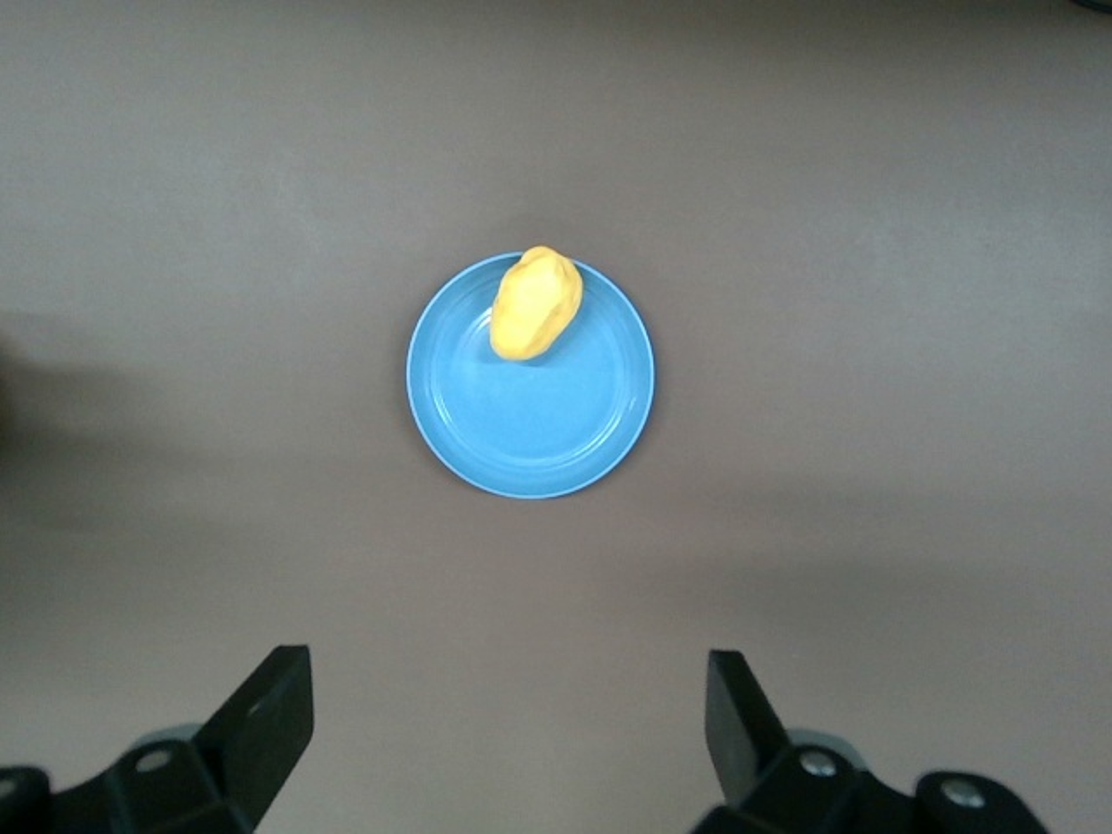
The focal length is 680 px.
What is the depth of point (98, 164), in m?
0.548
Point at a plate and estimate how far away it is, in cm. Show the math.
Position in the image: (539, 426)
Edges: (409, 358), (651, 395)
Apparent size = √((651 - 409)² + (395 - 358)²) = 245 px
Actual size ≈ 20.0 cm
Depth = focal length · actual size / apparent size = 680 · 20.0 / 245 = 55.5 cm
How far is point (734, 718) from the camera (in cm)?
12.3
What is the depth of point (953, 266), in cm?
55.4
